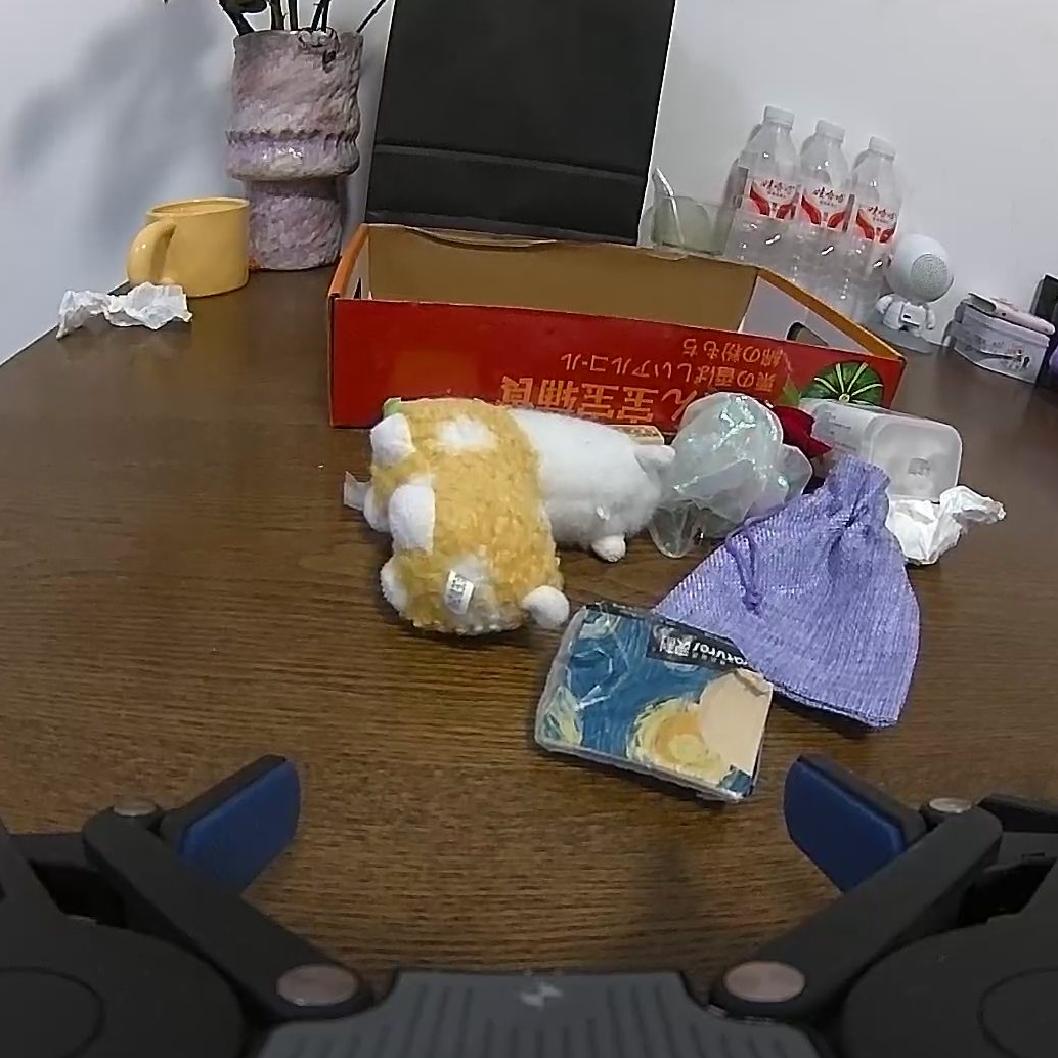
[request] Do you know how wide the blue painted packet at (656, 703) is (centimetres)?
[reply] Roughly 6.6 cm.
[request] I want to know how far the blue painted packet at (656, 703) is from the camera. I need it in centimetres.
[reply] Roughly 22.0 cm.
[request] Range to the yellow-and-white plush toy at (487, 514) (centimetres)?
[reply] Roughly 23.6 cm.
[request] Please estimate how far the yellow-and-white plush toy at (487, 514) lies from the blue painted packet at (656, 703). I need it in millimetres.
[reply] Roughly 77 mm.
